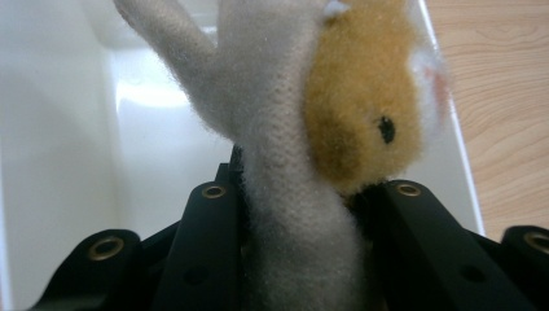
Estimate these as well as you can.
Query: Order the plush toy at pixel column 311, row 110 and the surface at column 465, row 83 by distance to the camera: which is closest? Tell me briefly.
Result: The plush toy at pixel column 311, row 110, it seems.
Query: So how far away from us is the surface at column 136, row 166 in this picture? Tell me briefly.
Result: 20.3 cm.
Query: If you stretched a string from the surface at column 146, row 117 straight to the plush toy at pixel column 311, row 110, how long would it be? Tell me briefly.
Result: That's roughly 17.6 cm.
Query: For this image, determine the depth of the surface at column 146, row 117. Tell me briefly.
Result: Estimated at 21.0 cm.
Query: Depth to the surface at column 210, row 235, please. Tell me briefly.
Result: 6.2 cm or so.
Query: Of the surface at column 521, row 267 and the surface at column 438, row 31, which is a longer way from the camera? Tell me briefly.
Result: The surface at column 438, row 31 is more distant.
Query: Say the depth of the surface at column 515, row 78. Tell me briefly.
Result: Close to 28.5 cm.
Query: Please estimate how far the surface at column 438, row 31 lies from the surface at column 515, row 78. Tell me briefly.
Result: About 9.6 cm, straight-line.
